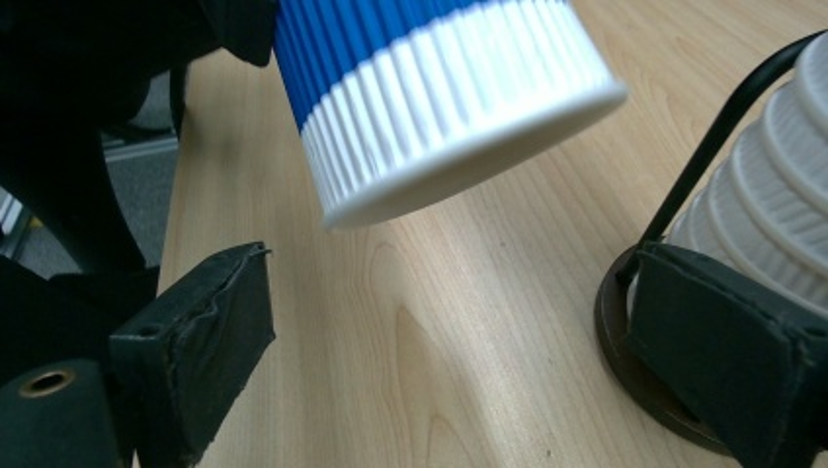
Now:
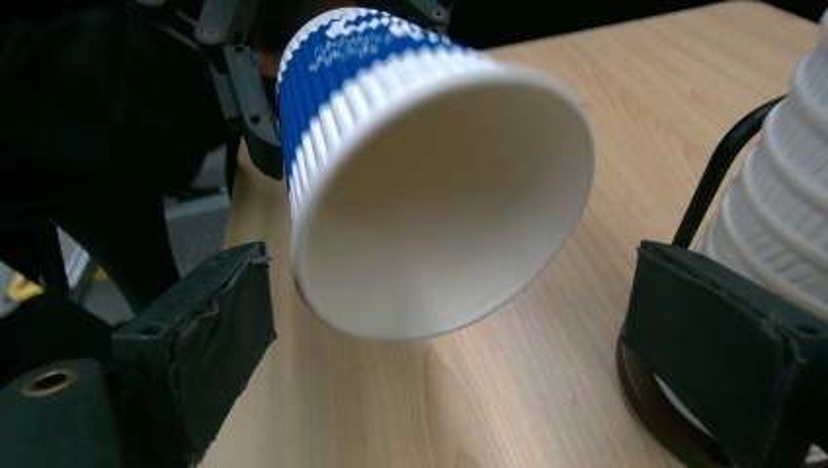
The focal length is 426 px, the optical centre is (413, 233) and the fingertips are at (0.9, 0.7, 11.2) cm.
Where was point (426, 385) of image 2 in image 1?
[398, 344]
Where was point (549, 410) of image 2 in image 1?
[525, 369]
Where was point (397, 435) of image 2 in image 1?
[367, 396]
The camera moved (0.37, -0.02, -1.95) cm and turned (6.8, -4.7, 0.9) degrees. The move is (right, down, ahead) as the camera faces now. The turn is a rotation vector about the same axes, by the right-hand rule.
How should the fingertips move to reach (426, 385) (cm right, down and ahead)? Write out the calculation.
Match in image 1: (398, 344)
Lens distortion: small
With the camera's turn undone = (398, 344) rotated by (-6.8, 4.7, -0.9) degrees = (435, 400)
Disparity in y = 400 − 385 = 15 px
Pixels from centre = 400 − 233 = 167 px
Depth = (focal length × move down − pixels from centre × move ahead) ÷ disparity = (426 × (-0.02) − 167 × (-1.95)) ÷ 15 = (-8.52 − (-325.65)) ÷ 15 = 317.13 ÷ 15 = 21.1 cm
Right of the camera = (x − centre x) × depth ÷ focal length = (426 − 413) × 21.1 ÷ 426 = 0.6 cm
Down from the camera = (y − centre y) × depth ÷ focal length = (385 − 233) × 21.1 ÷ 426 = 7.5 cm
Offset = (right, down, depth) − fingertips = (0.6, 7.5, 21.1) − (0.9, 0.7, 11.2) = (-0.3, 6.8, 9.9) cm
Would closing now pinch that exact spot? no
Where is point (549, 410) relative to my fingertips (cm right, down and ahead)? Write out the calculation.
Match in image 1: (525, 369)
Lens distortion: small
With the camera's turn undone = (525, 369) rotated by (-6.8, 4.7, -0.9) degrees = (572, 430)
Disparity in x = 572 − 549 = 23 px
Pixels from centre = 572 − 413 = 159 px
Depth = (focal length × move right − pixels from centre × move ahead) ÷ disparity = (426 × 0.37 − 159 × (-1.95)) ÷ 23 = (157.62 − (-310.05)) ÷ 23 = 467.67 ÷ 23 = 20.3 cm
Right of the camera = (x − centre x) × depth ÷ focal length = (549 − 413) × 20.3 ÷ 426 = 6.5 cm
Down from the camera = (y − centre y) × depth ÷ focal length = (410 − 233) × 20.3 ÷ 426 = 8.4 cm
Offset = (right, down, depth) − fingertips = (6.5, 8.4, 20.3) − (0.9, 0.7, 11.2) = (5.6, 7.7, 9.1) cm
Would closing now pinch that exact spot? no
